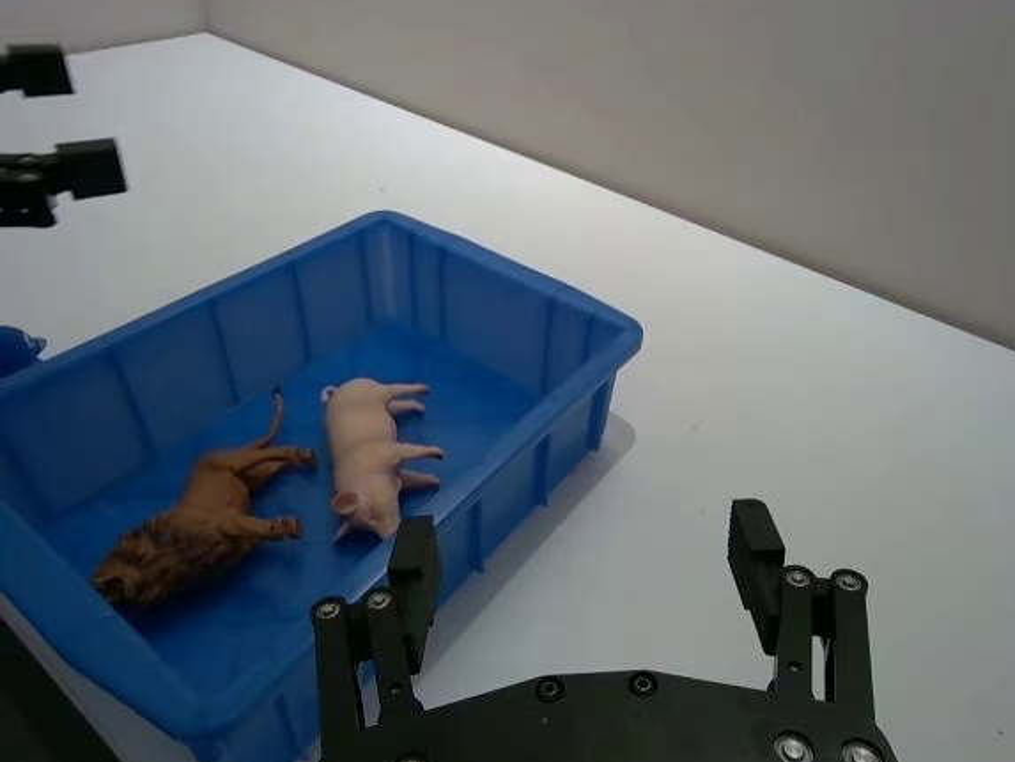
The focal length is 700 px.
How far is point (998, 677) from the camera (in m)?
0.291
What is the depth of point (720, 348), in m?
0.453
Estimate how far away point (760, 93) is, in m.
0.517
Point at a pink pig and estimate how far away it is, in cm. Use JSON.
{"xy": [367, 456], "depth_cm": 31.4}
